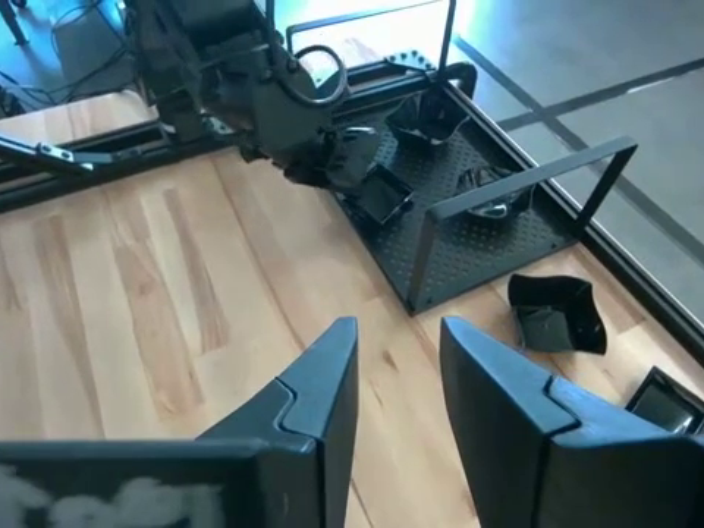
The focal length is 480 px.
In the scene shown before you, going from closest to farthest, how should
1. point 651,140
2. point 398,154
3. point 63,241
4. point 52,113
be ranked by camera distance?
1. point 63,241
2. point 398,154
3. point 52,113
4. point 651,140

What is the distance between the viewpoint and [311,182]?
19.71 inches

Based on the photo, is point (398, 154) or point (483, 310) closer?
point (483, 310)

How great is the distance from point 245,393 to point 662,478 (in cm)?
43.5

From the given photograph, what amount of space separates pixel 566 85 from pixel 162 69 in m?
2.209

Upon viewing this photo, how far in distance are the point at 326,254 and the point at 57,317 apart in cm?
28.2

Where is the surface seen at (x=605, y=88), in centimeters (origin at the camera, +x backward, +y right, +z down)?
(-222.6, 121.0, -83.7)

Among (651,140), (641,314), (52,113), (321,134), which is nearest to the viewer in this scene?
(321,134)

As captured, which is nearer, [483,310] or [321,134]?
[321,134]

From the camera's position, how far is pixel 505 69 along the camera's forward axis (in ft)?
7.589

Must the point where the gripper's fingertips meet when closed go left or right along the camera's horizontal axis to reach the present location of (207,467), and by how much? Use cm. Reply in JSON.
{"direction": "left", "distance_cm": 2.4}

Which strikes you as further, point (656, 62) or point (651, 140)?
point (656, 62)

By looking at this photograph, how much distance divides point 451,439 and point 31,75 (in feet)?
8.040

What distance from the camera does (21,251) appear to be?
540 mm

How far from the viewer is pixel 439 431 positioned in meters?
0.426

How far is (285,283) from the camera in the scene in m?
0.518

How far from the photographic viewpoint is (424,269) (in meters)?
0.431

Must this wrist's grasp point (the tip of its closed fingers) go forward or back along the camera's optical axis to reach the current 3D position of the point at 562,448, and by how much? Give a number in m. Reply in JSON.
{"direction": "back", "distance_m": 0.052}

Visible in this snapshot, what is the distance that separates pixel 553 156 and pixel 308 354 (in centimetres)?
207.7

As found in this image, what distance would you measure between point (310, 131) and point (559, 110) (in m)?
2.055

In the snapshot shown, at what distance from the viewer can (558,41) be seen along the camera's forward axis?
2.484 metres

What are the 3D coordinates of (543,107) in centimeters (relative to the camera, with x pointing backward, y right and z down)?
(-213.1, 87.0, -70.9)

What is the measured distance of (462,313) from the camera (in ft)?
1.635

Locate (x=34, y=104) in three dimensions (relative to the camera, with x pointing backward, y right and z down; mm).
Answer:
(-1606, -1061, -532)

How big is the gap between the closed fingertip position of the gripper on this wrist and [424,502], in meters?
0.337

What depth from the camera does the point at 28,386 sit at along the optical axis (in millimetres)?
447

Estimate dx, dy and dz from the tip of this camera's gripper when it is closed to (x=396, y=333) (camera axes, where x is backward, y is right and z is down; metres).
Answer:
(-0.374, 0.032, 0.053)
